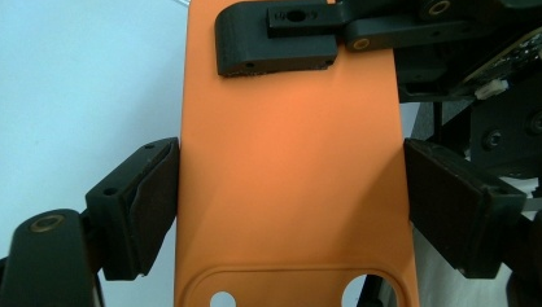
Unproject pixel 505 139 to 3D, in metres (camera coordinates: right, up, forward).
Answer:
(0.082, 0.005, 0.097)

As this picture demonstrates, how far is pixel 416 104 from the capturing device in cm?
27.1

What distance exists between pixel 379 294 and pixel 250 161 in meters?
0.23

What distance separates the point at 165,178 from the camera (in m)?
0.08

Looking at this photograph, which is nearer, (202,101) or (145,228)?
(145,228)

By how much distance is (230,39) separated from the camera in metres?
0.09

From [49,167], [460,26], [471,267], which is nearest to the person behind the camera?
[471,267]

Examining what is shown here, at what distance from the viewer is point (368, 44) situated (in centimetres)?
9.1

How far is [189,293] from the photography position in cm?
8.2

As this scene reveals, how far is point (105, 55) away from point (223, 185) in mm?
198

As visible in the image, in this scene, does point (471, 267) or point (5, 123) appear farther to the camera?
point (5, 123)

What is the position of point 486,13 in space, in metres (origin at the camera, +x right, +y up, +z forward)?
(0.062, 0.040, 0.080)

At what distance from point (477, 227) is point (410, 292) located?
0.106 ft

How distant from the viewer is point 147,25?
0.23 metres

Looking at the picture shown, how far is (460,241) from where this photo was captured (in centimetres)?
6.7

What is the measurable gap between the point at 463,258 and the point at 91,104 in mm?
239

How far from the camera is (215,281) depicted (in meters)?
0.08

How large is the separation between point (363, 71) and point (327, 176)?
40 mm

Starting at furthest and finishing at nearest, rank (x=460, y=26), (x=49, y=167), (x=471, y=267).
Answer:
(x=49, y=167), (x=460, y=26), (x=471, y=267)

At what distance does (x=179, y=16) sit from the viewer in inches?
9.54

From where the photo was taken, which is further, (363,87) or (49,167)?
(49,167)

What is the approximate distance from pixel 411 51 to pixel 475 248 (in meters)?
0.08

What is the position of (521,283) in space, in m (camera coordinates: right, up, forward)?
(0.051, -0.026, 0.057)
